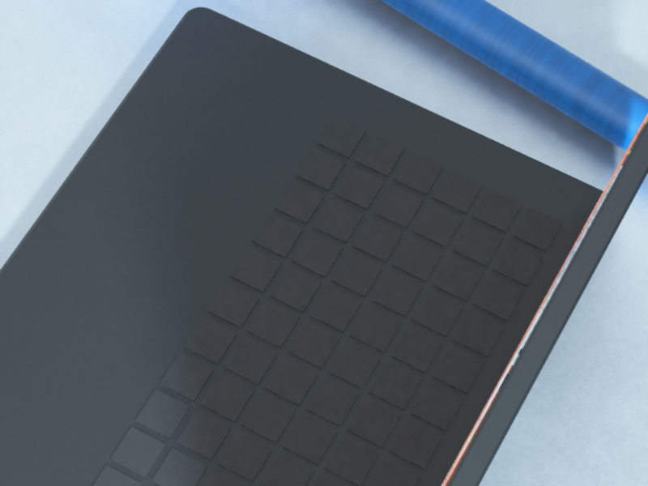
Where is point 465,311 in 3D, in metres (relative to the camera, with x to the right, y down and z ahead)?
(0.059, 0.029, 0.798)

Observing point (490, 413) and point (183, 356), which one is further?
point (183, 356)

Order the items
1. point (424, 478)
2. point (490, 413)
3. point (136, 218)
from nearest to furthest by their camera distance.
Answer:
point (490, 413) → point (424, 478) → point (136, 218)

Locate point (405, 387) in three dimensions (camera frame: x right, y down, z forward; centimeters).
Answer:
(3.3, 5.9, 77.9)

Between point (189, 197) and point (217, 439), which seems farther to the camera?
point (189, 197)

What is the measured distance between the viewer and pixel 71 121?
85.2 cm

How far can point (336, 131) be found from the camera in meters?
0.839

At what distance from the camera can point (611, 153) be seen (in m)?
0.853

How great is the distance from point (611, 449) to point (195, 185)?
8.21 inches

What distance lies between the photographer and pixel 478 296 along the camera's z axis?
80.0 cm

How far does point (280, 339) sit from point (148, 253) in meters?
0.069

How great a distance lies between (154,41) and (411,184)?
0.465 ft

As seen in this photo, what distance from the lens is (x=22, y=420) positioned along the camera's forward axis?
76.7cm

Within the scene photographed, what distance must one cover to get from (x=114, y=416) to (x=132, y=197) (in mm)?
103

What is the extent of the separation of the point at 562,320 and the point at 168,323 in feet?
0.814

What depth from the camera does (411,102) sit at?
85.1 cm

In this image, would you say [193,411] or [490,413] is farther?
[193,411]

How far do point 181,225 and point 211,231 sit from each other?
0.043 ft

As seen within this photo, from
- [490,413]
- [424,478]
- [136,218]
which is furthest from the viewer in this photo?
[136,218]

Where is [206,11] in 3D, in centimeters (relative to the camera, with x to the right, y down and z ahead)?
(-5.4, -10.5, 87.0)

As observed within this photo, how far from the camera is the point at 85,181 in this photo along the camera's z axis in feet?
2.702

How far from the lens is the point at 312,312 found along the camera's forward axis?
0.794 m

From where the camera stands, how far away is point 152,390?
77.5 cm
